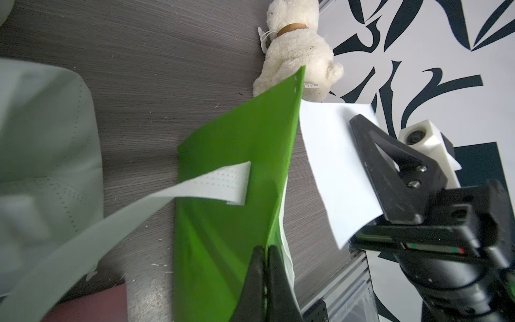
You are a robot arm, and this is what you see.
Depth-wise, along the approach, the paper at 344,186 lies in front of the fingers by 0.036m.
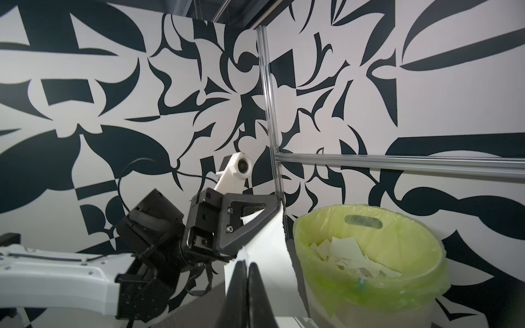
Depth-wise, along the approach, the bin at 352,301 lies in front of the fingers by 0.111m.
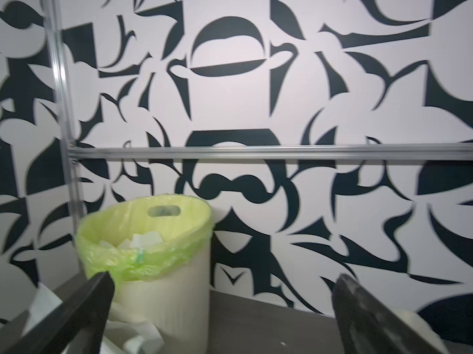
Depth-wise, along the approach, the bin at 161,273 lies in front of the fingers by 0.171m.
